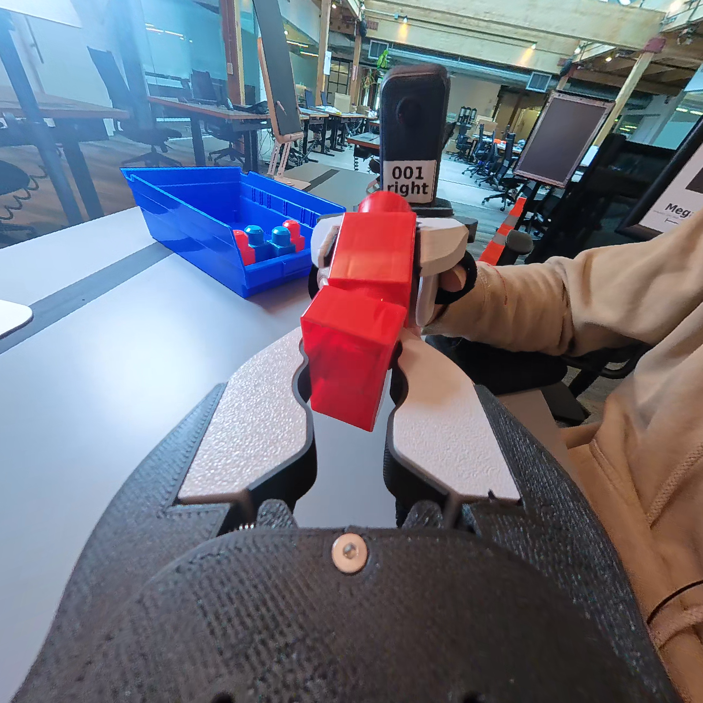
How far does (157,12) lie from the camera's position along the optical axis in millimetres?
4274

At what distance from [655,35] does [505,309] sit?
24.918 feet

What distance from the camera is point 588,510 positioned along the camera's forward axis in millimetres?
60

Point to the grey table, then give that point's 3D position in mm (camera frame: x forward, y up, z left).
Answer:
[114,361], at (295, -10, 237)

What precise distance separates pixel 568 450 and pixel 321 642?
37.7 cm

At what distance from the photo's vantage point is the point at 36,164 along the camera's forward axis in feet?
9.128

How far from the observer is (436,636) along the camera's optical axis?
0.041 m

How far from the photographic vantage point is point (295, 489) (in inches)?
2.87

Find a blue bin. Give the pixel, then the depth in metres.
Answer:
[190,213], 0.383 metres

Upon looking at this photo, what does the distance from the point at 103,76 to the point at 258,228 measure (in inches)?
159.33

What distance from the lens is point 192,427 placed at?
0.255 feet

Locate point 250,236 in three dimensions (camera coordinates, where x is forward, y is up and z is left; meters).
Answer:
(0.411, 0.160, 0.141)

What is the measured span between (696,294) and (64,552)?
21.11 inches

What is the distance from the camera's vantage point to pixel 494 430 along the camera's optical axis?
0.256 ft

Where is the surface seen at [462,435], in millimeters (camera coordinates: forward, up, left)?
(76, -22, -29)

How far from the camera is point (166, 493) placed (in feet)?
0.205

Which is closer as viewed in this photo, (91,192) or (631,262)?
(631,262)

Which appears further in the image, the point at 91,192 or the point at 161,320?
the point at 91,192

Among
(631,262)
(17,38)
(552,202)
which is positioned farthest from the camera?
(17,38)
